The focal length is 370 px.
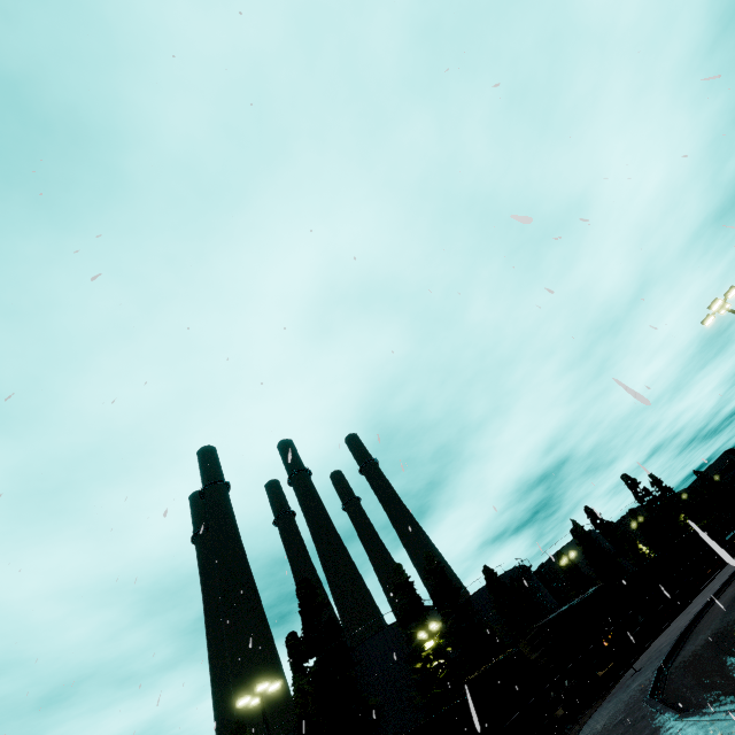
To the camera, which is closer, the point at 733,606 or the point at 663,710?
the point at 663,710

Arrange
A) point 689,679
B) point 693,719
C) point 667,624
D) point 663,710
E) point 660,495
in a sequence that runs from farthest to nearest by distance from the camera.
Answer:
1. point 660,495
2. point 667,624
3. point 689,679
4. point 663,710
5. point 693,719

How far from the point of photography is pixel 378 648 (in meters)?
37.3

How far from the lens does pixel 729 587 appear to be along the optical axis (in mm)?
27812

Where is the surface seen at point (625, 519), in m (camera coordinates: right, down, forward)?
(52.62, 31.05, 75.00)

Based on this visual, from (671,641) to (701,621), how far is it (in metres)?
2.53

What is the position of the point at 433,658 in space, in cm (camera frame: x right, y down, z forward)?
(581, 2560, 3231)

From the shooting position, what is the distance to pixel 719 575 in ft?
121

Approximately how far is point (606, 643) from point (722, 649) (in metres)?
11.4

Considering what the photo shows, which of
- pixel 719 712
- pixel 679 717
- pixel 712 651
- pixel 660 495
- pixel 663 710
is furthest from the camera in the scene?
pixel 660 495

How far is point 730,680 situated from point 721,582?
2743 cm

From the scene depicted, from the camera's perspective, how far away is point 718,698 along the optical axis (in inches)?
432

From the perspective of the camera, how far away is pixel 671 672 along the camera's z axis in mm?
18328

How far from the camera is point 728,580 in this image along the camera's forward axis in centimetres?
2989

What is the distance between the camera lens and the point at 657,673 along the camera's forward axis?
1875 cm

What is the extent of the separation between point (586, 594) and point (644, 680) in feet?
47.1

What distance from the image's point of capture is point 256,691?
2097 centimetres

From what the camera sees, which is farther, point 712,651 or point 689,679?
point 712,651

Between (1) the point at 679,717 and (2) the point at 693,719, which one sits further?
(1) the point at 679,717

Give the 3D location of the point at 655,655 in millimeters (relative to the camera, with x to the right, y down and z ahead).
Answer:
(18421, 18421, 23531)

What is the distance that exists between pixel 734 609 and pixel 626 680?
806 cm

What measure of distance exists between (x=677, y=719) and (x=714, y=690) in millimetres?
2363

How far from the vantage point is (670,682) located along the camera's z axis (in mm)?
16734
